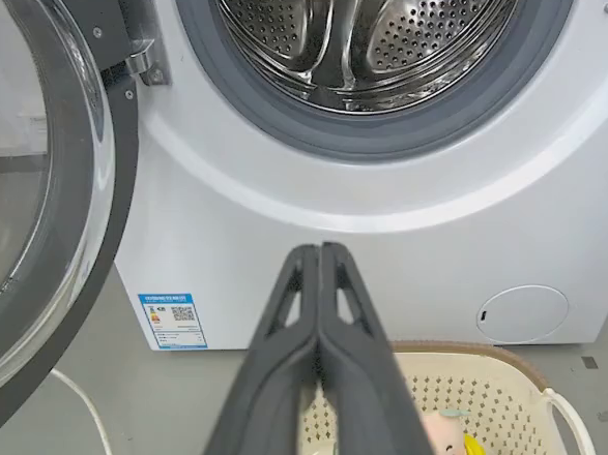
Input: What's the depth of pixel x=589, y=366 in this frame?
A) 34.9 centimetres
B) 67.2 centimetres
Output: B
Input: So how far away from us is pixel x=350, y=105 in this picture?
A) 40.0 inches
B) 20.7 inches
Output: B
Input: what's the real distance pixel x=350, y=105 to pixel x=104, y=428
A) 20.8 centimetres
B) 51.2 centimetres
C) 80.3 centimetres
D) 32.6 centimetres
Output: B
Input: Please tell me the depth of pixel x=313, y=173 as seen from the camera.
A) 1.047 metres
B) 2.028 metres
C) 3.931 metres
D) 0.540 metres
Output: D
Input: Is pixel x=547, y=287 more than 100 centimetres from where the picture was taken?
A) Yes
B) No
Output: B
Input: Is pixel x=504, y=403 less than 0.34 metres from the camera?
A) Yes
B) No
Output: B
